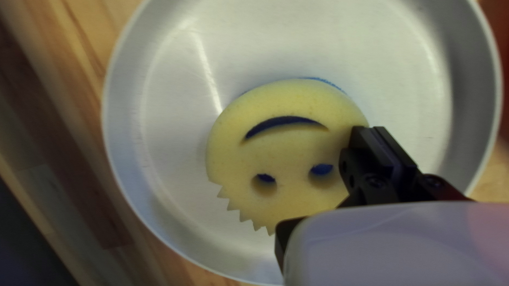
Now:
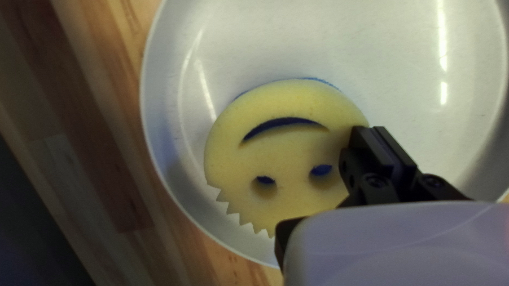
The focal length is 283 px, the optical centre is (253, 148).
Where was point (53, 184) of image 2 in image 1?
[42, 207]
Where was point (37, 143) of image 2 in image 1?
[24, 173]
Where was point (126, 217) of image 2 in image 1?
[108, 235]
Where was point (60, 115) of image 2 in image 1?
[41, 148]
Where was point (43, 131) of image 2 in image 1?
[28, 162]
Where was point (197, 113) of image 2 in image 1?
[162, 143]
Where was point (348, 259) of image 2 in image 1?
on the gripper
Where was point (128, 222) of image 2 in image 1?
[111, 240]
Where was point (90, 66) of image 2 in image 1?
[63, 105]
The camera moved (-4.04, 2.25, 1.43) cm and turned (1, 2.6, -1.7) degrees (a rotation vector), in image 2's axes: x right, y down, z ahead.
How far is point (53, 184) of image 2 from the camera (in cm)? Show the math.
Match in image 1: (42, 207)
Lens distortion: small
Corrected for the turn = (42, 207) rotated by (-1, -2.6, 1.7) degrees = (19, 208)
Shift in x = 19 − 53 = -34 px
Pixels from centre = 19 − 253 = -234 px
Depth = (focal length × move right − pixels from centre × move ahead) / shift = (283 × (-4.04) − (-234) × 1.43) / (-34) = (-1143.32 − (-334.62)) / (-34) = -808.7 / (-34) = 23.8 cm
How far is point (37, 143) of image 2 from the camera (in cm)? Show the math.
Match in image 1: (24, 173)
Lens distortion: small
Corrected for the turn = (24, 173) rotated by (-1, -2.6, 1.7) degrees = (1, 172)
Shift in x = 1 − 37 = -36 px
Pixels from centre = 1 − 253 = -252 px
Depth = (focal length × move right − pixels from centre × move ahead) / shift = (283 × (-4.04) − (-252) × 1.43) / (-36) = (-1143.32 − (-360.36)) / (-36) = -782.96 / (-36) = 21.7 cm
